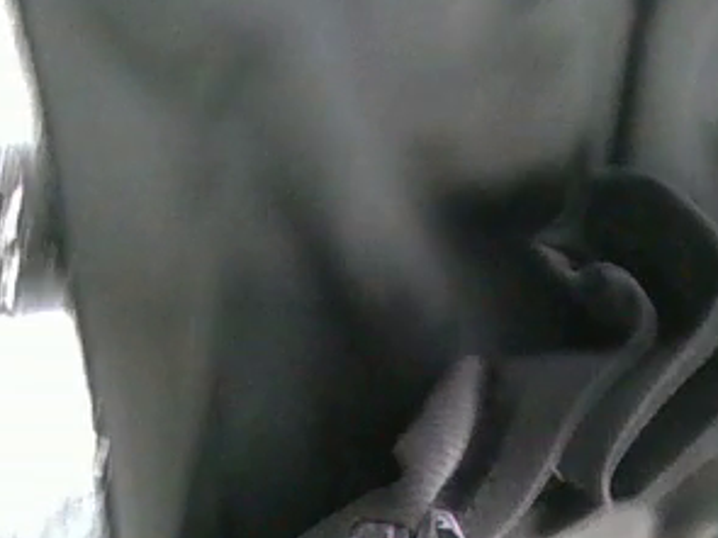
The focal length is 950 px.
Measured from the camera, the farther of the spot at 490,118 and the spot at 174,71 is the spot at 490,118.
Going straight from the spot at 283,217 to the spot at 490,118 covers 51 mm.
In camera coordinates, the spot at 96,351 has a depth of 177 mm.
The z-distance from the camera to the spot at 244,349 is 189 mm.
